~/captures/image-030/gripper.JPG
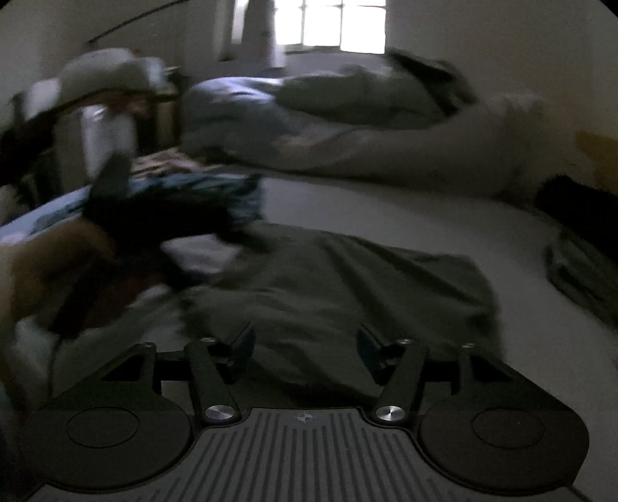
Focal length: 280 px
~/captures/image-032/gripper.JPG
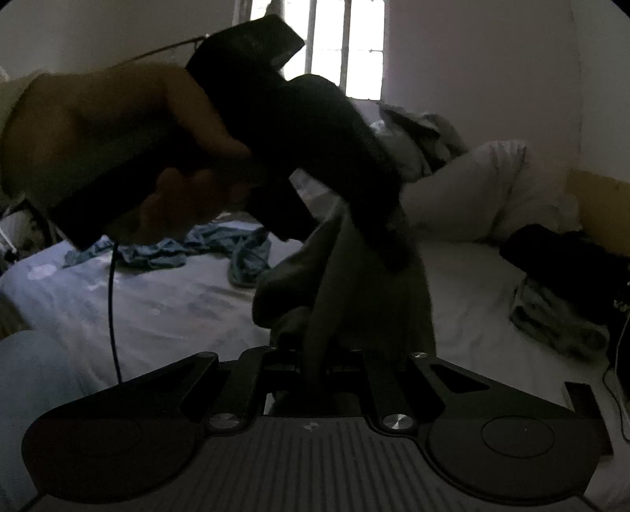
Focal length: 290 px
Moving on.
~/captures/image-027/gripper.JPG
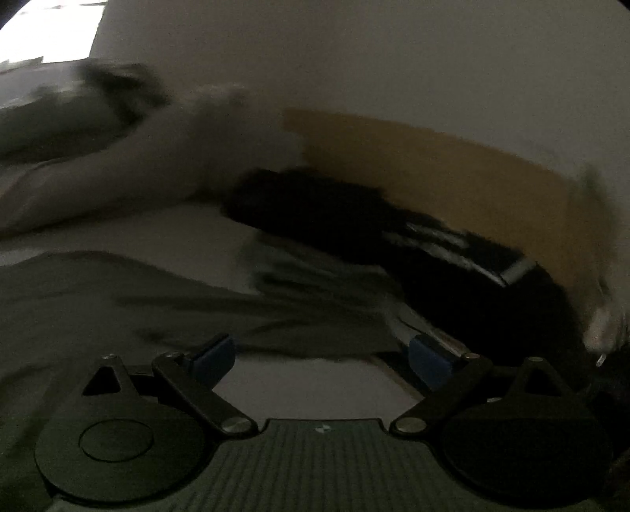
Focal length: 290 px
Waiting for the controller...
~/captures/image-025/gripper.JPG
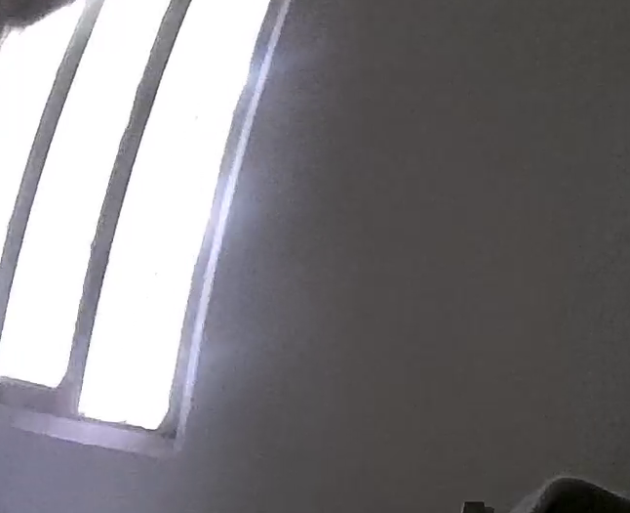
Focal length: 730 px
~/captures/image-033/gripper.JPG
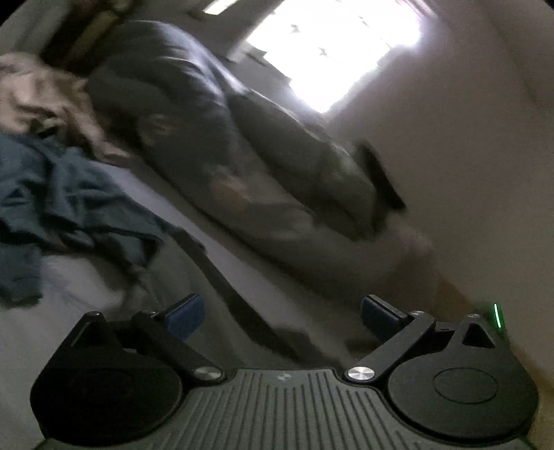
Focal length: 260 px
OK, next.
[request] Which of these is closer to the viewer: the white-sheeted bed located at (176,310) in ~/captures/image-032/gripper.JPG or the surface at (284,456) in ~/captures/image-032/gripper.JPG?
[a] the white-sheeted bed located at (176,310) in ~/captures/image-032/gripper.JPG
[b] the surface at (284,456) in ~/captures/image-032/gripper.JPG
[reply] b
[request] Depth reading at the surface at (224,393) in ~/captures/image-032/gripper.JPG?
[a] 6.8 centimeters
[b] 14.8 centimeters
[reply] a
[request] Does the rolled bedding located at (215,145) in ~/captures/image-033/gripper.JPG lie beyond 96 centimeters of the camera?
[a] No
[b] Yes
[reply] a
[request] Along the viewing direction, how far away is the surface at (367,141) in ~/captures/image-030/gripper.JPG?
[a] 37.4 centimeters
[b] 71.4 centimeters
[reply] b
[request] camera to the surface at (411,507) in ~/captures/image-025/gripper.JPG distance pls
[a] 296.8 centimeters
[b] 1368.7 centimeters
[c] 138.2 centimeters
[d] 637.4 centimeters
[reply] c
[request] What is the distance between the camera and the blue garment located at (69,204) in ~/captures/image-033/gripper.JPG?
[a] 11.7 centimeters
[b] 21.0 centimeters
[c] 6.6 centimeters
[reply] b
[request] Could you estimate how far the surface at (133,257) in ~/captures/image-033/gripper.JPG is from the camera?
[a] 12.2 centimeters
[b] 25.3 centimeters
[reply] b
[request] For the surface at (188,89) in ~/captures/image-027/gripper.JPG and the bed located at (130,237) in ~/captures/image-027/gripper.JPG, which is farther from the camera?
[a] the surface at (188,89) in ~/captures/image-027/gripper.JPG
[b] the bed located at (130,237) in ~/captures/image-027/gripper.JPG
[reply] a
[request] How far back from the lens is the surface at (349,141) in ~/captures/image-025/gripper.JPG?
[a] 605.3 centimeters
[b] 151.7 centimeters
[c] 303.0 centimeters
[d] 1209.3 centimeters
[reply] b
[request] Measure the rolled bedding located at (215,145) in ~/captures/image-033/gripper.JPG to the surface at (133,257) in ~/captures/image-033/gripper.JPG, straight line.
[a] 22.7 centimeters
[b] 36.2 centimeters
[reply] b
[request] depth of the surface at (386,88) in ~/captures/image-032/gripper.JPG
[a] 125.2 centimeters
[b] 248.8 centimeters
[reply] a
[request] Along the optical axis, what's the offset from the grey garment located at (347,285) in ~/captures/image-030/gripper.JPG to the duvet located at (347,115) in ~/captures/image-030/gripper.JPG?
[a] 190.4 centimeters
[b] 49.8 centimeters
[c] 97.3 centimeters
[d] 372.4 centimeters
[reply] b
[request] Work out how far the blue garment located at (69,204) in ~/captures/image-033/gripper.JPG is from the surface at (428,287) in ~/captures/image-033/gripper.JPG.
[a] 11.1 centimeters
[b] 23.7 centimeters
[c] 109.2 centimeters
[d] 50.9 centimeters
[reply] c
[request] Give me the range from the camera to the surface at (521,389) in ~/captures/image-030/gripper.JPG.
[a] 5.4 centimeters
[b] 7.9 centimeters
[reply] a
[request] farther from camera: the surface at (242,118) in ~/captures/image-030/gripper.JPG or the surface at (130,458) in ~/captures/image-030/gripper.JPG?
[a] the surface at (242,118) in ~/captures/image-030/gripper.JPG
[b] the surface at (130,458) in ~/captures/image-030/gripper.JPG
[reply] a
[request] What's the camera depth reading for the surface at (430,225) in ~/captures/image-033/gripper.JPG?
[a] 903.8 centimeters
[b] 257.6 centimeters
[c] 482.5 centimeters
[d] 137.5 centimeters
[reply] d
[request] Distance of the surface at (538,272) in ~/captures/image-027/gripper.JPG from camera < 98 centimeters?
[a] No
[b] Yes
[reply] b
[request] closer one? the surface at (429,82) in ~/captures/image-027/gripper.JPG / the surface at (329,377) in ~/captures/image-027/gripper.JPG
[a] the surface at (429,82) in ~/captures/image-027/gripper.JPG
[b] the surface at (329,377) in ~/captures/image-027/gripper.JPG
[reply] b
